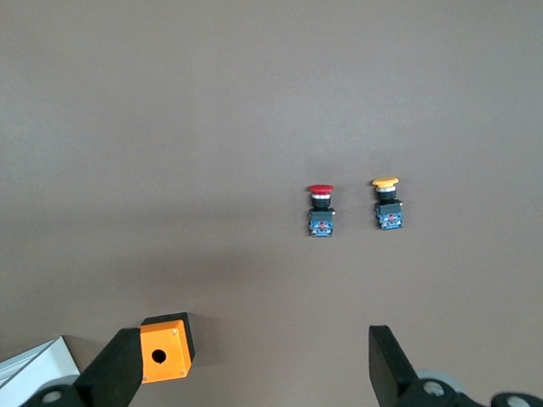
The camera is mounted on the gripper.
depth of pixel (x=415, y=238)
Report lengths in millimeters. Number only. 617
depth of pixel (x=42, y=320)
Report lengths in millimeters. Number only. 648
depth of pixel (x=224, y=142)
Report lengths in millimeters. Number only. 605
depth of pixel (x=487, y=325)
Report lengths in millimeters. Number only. 631
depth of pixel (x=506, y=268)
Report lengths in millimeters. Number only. 619
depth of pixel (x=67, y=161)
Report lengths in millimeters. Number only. 615
